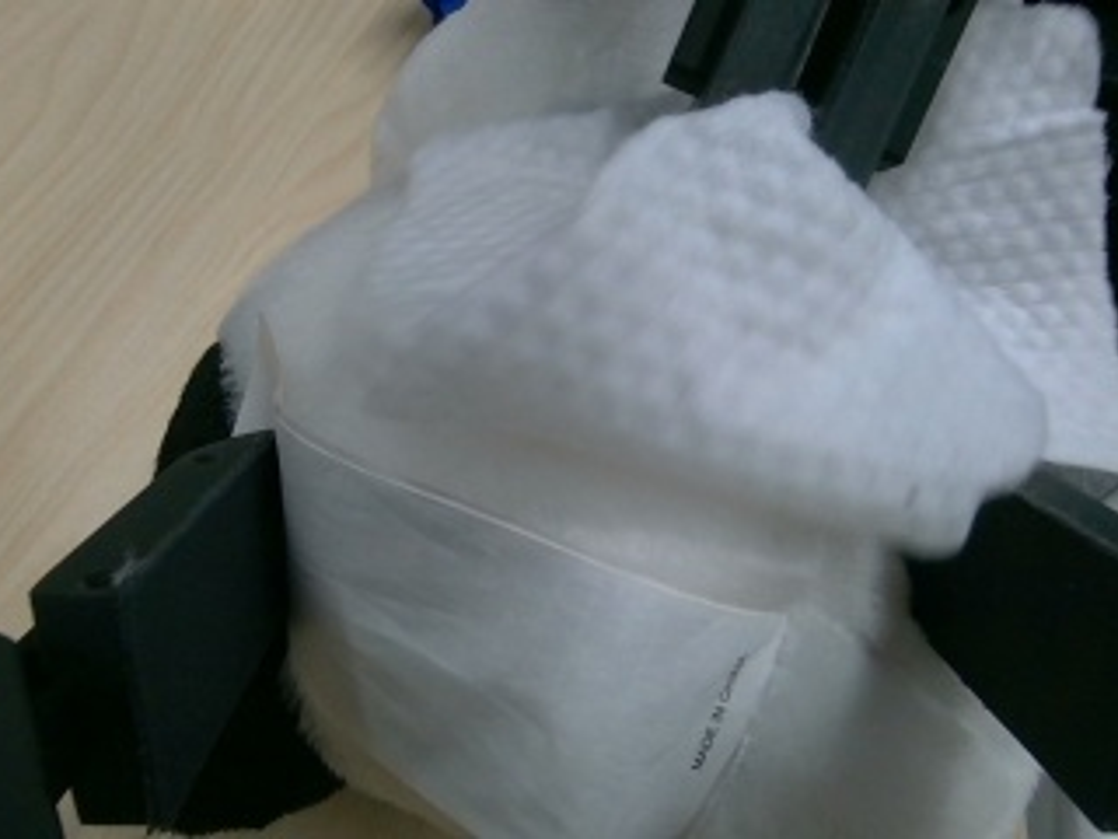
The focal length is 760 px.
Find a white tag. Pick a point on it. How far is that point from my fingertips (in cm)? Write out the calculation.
Where the fingertips would meet: pixel (589, 470), depth ≈ 11.4 cm
White tag: pixel (546, 686), depth ≈ 9.0 cm
Ahead = object depth - fingertip depth = 9.0 - 11.4 = -2.4 cm
Right of the fingertips ≈ -0.7 cm
Down from the fingertips ≈ 2.4 cm
Straight-line distance = √(ahead² + right² + down²) = √((-2.4)² + (-0.7)² + 2.4²) = 3.5 cm
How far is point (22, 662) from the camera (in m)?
0.06
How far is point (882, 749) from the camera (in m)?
0.10
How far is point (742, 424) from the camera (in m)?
0.08
